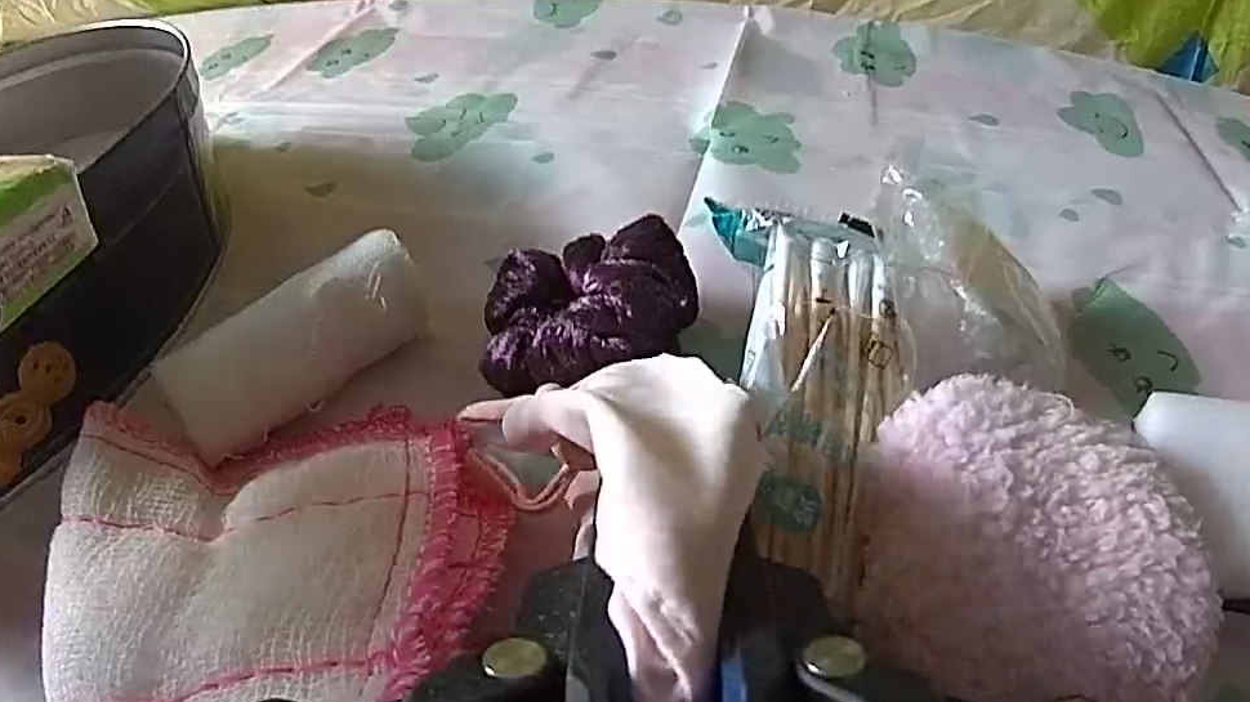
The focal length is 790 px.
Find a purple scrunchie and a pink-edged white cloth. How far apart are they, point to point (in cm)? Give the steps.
Purple scrunchie: at (589, 302), depth ≈ 19.3 cm
Pink-edged white cloth: at (241, 572), depth ≈ 12.6 cm
Gap in the image plane ≈ 7.8 cm
Depth gap = 19.3 - 12.6 = 6.7 cm
Straight-line distance = sqrt(gap in the image plane^2 + depth gap^2) = sqrt(7.8^2 + 6.7^2) = 10.3 cm
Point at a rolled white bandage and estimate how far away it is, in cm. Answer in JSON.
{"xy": [293, 340], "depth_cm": 18.4}
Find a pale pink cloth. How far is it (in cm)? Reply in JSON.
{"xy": [673, 495], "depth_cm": 10.4}
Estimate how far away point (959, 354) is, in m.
0.172
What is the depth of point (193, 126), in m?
0.232
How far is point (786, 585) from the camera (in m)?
0.098
